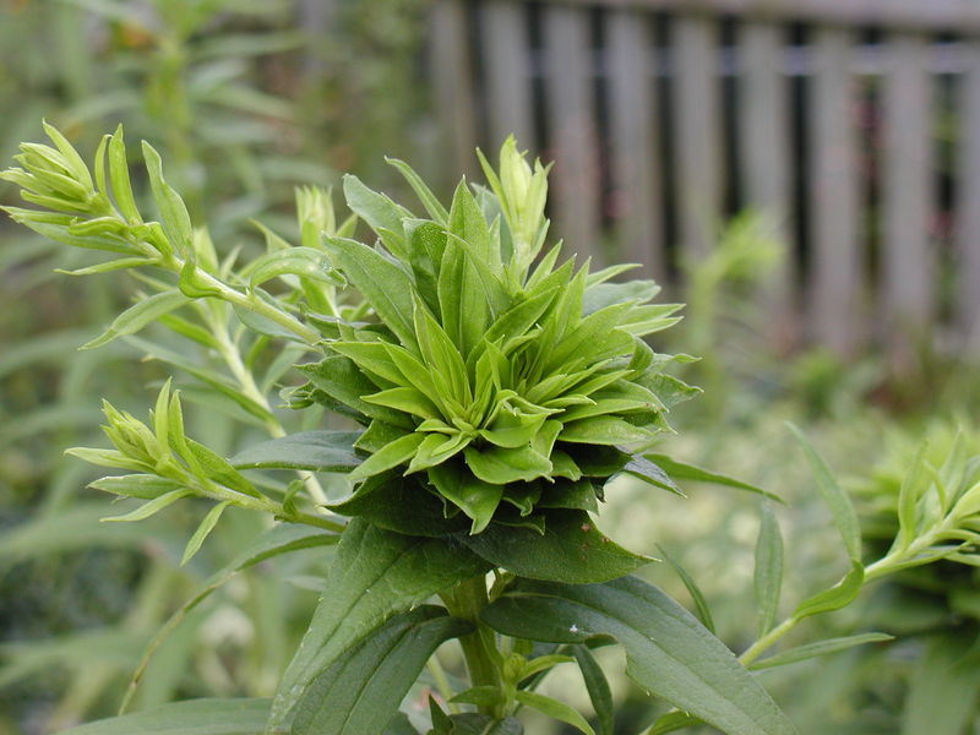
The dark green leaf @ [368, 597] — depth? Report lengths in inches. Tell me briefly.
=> About 10 inches from the camera.
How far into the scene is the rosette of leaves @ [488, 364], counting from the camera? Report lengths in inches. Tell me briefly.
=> 10 inches, roughly.
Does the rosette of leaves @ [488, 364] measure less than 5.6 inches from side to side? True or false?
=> true
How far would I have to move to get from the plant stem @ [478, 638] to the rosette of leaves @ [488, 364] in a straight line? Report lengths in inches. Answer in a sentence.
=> I get 2 inches.
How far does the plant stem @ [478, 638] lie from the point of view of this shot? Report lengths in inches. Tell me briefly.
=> 11 inches from the camera.
